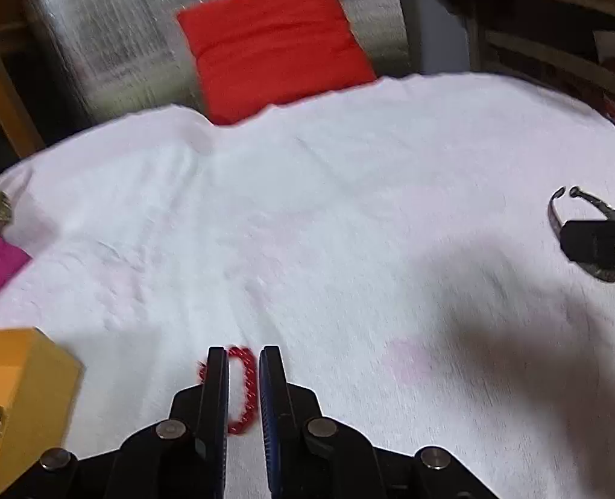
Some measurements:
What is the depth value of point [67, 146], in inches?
24.8 inches from the camera.
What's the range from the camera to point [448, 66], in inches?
Estimated at 41.0 inches.
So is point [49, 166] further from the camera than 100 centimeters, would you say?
No.
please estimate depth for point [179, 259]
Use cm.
I'd say 36.1 centimeters.
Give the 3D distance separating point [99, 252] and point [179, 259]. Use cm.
Straight line: 13.3 centimeters.
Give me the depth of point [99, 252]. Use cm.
40.6 centimeters or so.
